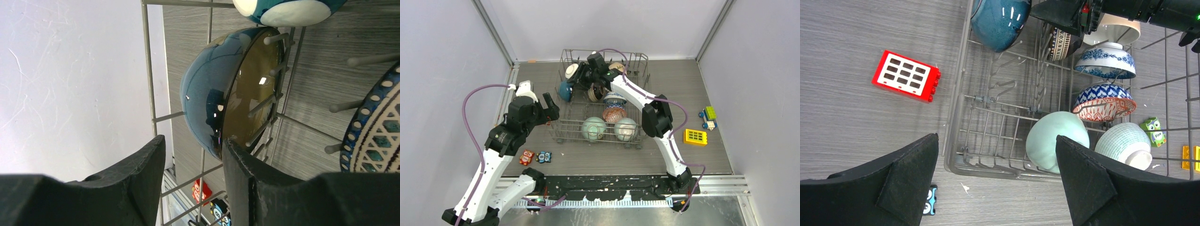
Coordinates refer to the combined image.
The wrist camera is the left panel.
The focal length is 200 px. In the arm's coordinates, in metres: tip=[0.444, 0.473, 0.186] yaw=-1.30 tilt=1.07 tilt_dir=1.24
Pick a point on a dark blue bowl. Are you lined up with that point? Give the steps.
Dark blue bowl: at (208, 89)
Going straight down, the gripper lands at: (207, 136)
Offset right in the image ≈ 0.002 m
Offset up in the image ≈ 0.037 m
Image right, in the arm's axes = (cos(yaw), sin(yaw)) = (cos(-1.30), sin(-1.30)) = (0.267, -0.964)
Image up, in the arm's axes = (-sin(yaw), cos(yaw)) = (0.964, 0.267)
Move = offset right × image right + offset up × image up = 0.002 × (0.267, -0.964) + 0.037 × (0.964, 0.267) = (0.036, 0.008) m
New position = tip + move = (0.444, 0.473) + (0.036, 0.008) = (0.480, 0.481) m
Length of the move = √(0.036² + 0.008²) = 0.037 m
Lined up (within 0.02 m)? 0.037 ≥ 0.02, so no
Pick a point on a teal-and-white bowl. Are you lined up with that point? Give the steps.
Teal-and-white bowl: at (283, 10)
Going straight down, the gripper lands at: (207, 136)
Offset right in the image ≈ 0.030 m
Offset up in the image ≈ 0.086 m
Image right, in the arm's axes = (cos(yaw), sin(yaw)) = (cos(-1.30), sin(-1.30)) = (0.267, -0.964)
Image up, in the arm's axes = (-sin(yaw), cos(yaw)) = (0.964, 0.267)
Move = offset right × image right + offset up × image up = 0.030 × (0.267, -0.964) + 0.086 × (0.964, 0.267) = (0.091, -0.006) m
New position = tip + move = (0.444, 0.473) + (0.091, -0.006) = (0.535, 0.467) m
Length of the move = √(0.091² + (-0.006)²) = 0.091 m
Lined up (within 0.02 m)? 0.091 ≥ 0.02, so no
